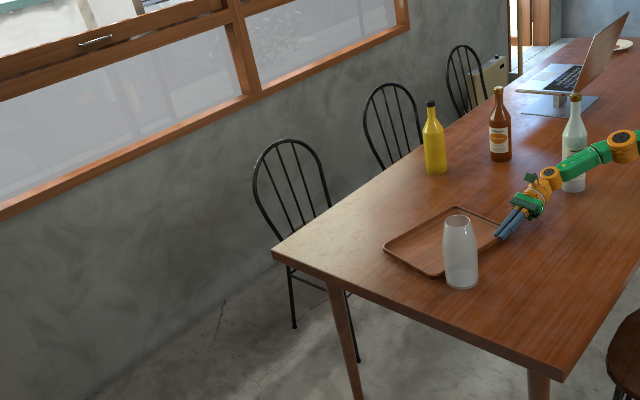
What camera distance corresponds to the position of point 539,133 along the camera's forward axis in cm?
204.0

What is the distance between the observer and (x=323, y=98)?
9.660 feet

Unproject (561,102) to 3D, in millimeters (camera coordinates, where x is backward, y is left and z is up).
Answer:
(-2200, -975, 394)

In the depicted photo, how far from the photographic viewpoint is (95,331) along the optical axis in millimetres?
2275

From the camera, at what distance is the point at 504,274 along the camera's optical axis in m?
1.37

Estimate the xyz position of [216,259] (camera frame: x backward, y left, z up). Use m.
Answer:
(-2.652, 0.504, -0.290)

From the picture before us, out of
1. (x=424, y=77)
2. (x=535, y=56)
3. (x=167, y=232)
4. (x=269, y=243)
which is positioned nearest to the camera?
(x=167, y=232)

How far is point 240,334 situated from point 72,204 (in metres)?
0.92

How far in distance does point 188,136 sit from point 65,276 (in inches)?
29.99

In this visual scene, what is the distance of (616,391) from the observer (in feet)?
4.56

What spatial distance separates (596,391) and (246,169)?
1.73m

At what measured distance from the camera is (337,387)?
2103 millimetres

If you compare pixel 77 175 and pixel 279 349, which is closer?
pixel 77 175

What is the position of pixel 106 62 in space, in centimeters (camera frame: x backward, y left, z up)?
(-205.6, 80.6, 51.9)

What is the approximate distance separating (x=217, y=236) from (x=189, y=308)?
0.37m

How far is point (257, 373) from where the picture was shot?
224.9 cm

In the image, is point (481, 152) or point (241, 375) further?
point (241, 375)

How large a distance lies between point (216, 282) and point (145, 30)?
1210 mm

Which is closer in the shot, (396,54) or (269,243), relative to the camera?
(269,243)

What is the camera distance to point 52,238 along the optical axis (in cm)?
206.9

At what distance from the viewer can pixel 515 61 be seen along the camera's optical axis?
4.59 metres

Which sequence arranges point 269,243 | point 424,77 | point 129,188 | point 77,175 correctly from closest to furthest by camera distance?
point 77,175 → point 129,188 → point 269,243 → point 424,77

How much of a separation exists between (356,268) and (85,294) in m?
1.28
